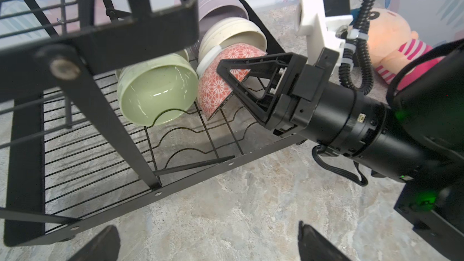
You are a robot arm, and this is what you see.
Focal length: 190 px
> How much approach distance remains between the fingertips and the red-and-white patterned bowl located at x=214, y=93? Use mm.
156 mm.
